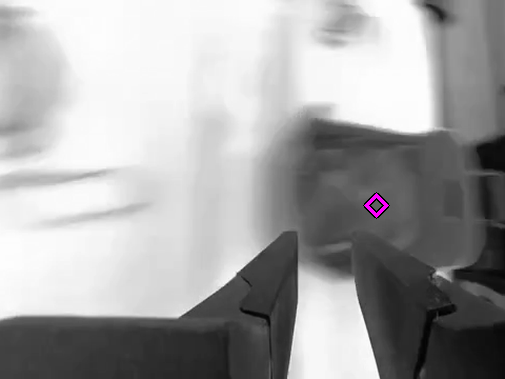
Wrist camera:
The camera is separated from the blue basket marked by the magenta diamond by 260 millimetres.
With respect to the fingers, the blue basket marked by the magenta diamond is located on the right.
